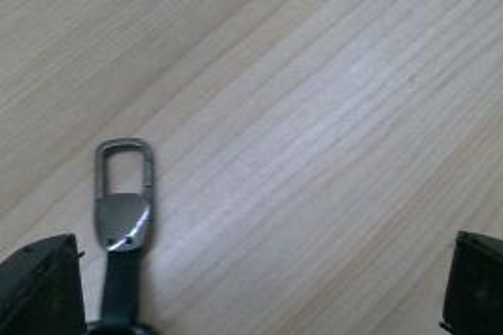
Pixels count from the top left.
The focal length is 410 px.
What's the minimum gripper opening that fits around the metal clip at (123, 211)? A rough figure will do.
roughly 2 cm

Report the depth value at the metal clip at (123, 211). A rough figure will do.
It's about 15 cm away.

